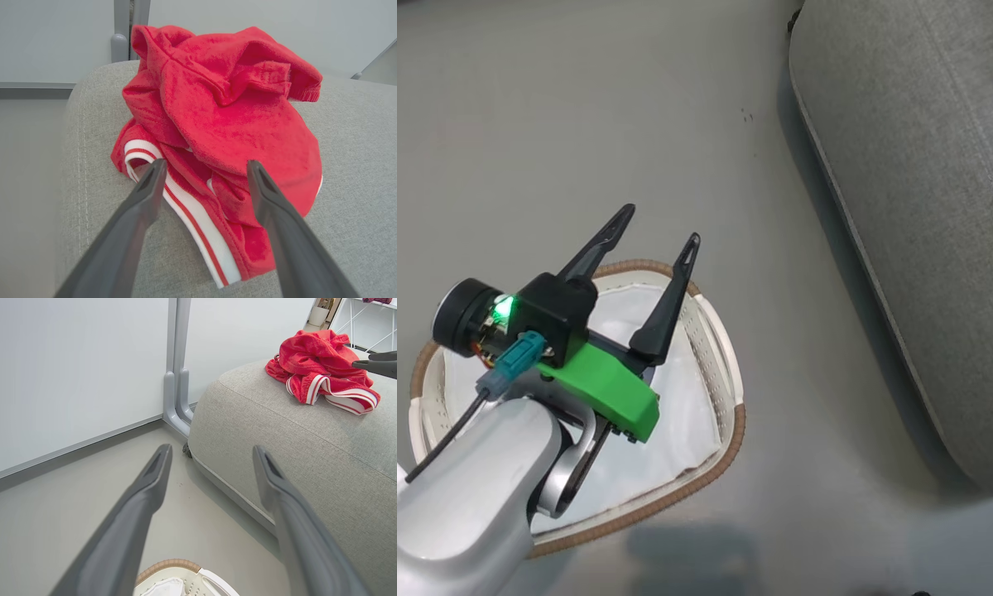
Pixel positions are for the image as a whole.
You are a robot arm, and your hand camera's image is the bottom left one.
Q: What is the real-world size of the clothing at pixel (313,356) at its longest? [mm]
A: Looks like 203 millimeters.
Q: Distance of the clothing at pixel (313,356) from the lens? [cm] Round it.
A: It's 37 centimeters away.
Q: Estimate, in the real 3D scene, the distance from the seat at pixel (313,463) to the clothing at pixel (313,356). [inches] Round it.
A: Around 8 inches.
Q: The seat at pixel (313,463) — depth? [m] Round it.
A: Looks like 0.35 meters.
